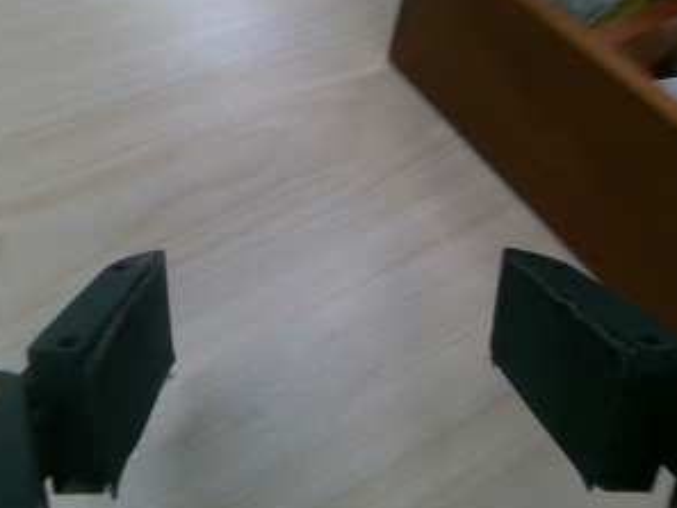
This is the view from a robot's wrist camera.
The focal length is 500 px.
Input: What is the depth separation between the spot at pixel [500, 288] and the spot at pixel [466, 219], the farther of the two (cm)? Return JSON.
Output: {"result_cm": 7.0}
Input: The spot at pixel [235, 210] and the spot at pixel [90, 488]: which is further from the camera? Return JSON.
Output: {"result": "spot at pixel [235, 210]"}
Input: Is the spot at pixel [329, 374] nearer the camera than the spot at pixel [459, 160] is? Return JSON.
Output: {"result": true}
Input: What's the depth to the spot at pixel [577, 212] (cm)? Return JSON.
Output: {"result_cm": 15.6}
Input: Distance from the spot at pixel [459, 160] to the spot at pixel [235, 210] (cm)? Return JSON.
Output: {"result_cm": 8.1}
